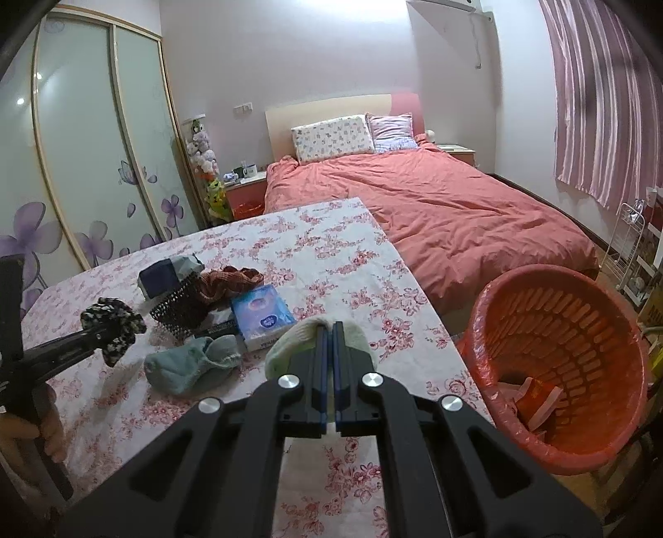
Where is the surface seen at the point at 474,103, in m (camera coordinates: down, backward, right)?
(-1.865, -2.050, 1.615)

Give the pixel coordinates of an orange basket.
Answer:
(580,315)

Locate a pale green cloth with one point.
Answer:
[361,337]

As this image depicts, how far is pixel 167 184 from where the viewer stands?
1.73 m

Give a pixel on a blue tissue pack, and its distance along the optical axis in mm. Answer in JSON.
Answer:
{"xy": [263, 317], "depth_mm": 239}

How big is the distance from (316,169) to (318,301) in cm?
171.4

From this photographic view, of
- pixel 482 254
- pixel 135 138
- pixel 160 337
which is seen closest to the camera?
pixel 160 337

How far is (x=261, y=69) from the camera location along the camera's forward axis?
1.72 metres

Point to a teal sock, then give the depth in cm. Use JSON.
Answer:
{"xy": [191, 364], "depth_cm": 19.9}

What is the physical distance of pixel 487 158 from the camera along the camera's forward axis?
2436 millimetres

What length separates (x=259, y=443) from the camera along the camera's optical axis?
49 mm

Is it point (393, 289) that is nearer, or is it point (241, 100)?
point (393, 289)

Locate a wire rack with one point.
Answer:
(634, 256)

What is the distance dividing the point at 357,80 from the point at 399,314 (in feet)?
8.09

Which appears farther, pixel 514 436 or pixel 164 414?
pixel 164 414

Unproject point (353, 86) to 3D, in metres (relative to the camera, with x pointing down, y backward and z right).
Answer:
(-1.721, -1.921, 0.221)

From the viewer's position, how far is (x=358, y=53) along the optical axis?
5.668ft

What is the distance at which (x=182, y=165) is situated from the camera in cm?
201.2

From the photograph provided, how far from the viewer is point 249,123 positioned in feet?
6.58

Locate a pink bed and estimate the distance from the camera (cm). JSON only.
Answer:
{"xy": [435, 206], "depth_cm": 103.4}

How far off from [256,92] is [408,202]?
71.94 inches

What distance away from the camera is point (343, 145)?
6.493 feet

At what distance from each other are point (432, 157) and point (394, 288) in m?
1.87
